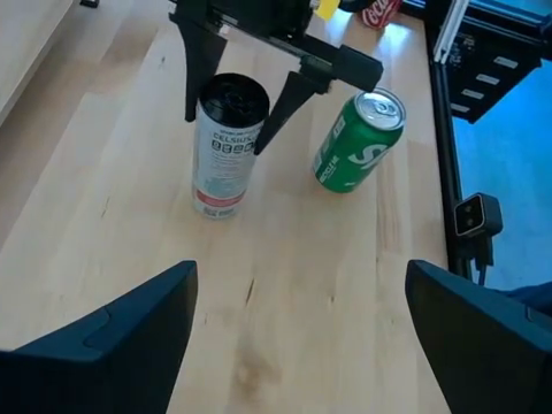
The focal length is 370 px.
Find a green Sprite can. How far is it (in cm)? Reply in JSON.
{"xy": [366, 132], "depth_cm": 35.8}
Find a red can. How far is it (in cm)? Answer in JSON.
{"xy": [376, 16], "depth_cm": 61.2}
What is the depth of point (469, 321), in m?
0.076
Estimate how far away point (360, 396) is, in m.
0.357
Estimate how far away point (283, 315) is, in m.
0.375
